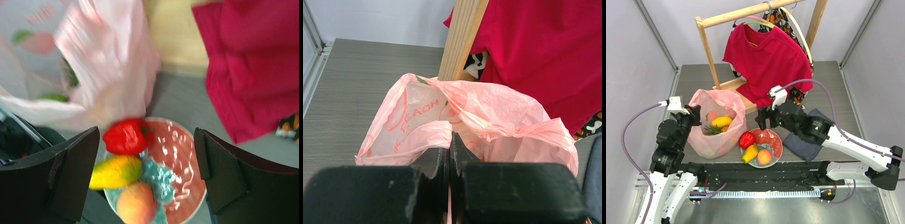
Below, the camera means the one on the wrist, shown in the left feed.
Seen from the wrist camera, the pepper at 127,136 is offset from the fingertips by 4.0 cm to the left.
The remaining forward travel before the fingers are even with the pepper at 127,136 is 9.8 cm.
